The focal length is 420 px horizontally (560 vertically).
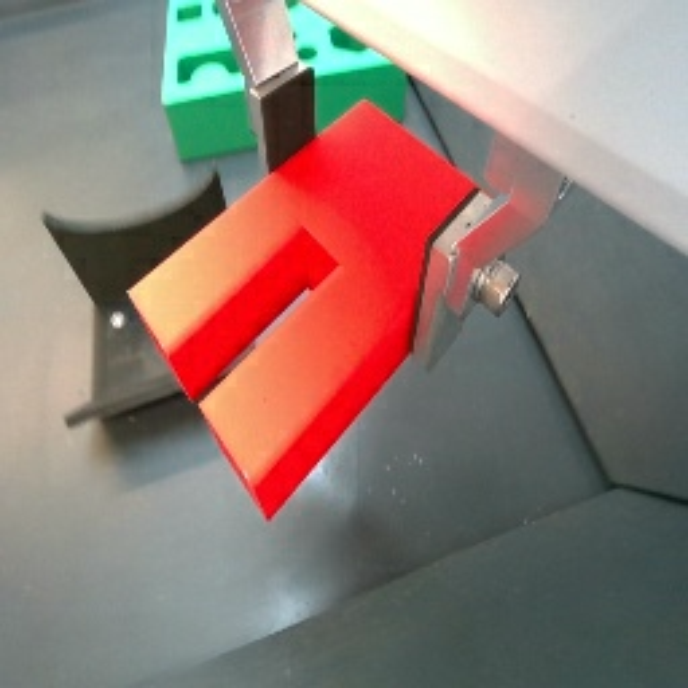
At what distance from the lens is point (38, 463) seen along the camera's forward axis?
11.31 inches

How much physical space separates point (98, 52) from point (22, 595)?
0.469m

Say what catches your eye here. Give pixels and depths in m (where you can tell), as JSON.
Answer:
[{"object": "fixture", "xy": [130, 310]}, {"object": "board", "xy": [194, 111], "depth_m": 0.383}]

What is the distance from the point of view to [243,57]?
0.139 metres

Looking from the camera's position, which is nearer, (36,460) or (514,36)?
(514,36)

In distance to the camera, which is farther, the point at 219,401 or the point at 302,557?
the point at 302,557

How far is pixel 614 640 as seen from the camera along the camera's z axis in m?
0.178

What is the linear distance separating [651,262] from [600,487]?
4.36 inches

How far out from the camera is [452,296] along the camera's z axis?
0.119m

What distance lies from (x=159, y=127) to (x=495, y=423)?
15.54 inches

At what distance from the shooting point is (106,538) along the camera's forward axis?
265 mm

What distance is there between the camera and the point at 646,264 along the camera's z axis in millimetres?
259

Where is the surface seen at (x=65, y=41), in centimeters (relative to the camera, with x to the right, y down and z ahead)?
(-33.8, -28.3, 51.8)

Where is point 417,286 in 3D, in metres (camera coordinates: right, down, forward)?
(0.025, -0.013, 0.129)

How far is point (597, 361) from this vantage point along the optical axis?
273 mm

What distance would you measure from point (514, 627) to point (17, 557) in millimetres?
292

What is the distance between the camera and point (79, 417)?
26.1cm

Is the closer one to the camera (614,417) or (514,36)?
(514,36)
